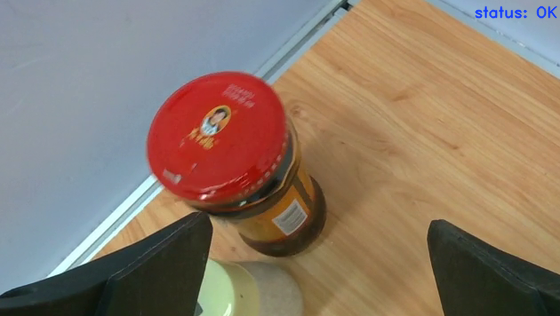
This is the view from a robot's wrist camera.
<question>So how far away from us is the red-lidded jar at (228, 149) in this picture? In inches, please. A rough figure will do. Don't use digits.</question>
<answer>Seven inches</answer>
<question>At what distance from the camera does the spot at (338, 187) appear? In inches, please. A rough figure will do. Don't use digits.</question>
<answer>Eleven inches</answer>
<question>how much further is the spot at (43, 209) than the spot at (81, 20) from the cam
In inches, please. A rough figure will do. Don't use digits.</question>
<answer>Three inches</answer>
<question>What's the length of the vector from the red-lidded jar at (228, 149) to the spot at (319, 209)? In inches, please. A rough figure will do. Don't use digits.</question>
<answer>Five inches</answer>
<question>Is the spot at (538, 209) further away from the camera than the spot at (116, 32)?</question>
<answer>No</answer>
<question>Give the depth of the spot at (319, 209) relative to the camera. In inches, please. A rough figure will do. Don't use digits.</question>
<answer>Eleven inches</answer>
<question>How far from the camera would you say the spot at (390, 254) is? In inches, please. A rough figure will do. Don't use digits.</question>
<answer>Ten inches</answer>
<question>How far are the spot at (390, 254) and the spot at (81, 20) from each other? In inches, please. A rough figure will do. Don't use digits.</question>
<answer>Ten inches</answer>
